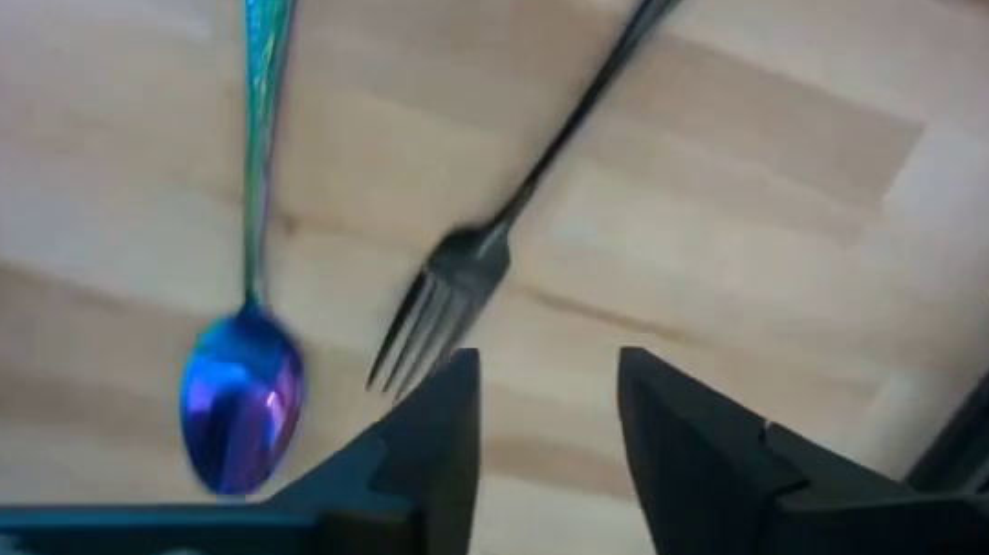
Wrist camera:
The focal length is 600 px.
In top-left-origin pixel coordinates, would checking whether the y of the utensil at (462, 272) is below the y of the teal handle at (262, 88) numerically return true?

No.

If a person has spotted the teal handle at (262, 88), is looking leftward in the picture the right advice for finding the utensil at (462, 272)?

No.

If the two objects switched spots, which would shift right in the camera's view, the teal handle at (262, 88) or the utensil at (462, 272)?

The teal handle.

